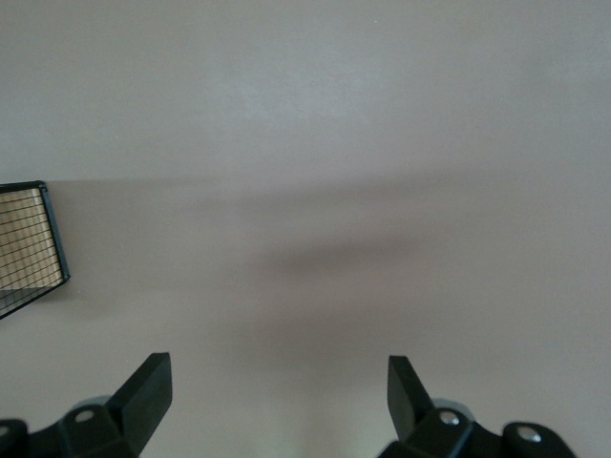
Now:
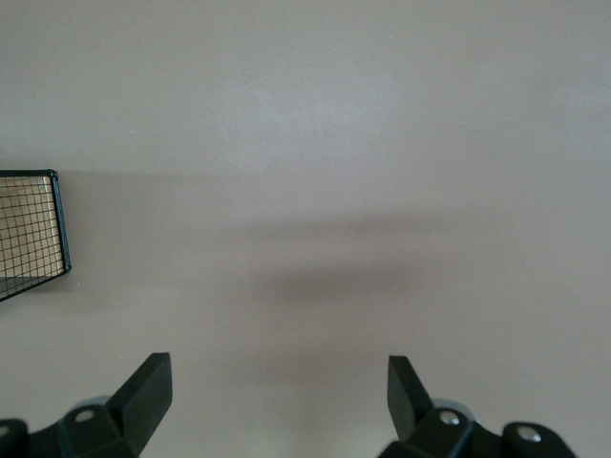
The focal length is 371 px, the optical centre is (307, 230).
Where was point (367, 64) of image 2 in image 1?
[351, 51]
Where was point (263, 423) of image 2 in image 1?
[271, 414]
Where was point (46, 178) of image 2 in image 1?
[35, 190]
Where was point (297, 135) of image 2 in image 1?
[284, 130]
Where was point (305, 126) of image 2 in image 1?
[292, 120]
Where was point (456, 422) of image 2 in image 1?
on the gripper
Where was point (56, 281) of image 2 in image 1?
[57, 292]
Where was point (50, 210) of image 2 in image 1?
[42, 222]
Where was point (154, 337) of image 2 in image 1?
[158, 339]
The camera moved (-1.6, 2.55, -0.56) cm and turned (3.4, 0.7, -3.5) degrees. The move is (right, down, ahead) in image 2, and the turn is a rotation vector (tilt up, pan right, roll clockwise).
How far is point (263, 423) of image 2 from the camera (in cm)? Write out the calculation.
Same point in image 1: (271, 414)
Lens distortion: small
With the camera's turn undone = (271, 414) rotated by (-3.4, -0.7, 3.5) degrees = (253, 440)
Shift in y = 440 − 423 = 17 px
Pixels from centre = 440 − 230 = 210 px
Depth = (focal length × move down − pixels from centre × move ahead) ÷ shift = (371 × 2.55 − 210 × (-0.56)) ÷ 17 = (946.05 − (-117.6)) ÷ 17 = 1063.65 ÷ 17 = 62.6 cm
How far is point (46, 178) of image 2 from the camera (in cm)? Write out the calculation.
Same point in image 1: (35, 190)
Lens distortion: small
With the camera's turn undone = (35, 190) rotated by (-3.4, -0.7, 3.5) degrees = (32, 195)
Shift in y = 195 − 178 = 17 px
Pixels from centre = 195 − 230 = -35 px
Depth = (focal length × move down − pixels from centre × move ahead) ÷ shift = (371 × 2.55 − (-35) × (-0.56)) ÷ 17 = (946.05 − 19.6) ÷ 17 = 926.45 ÷ 17 = 54.5 cm
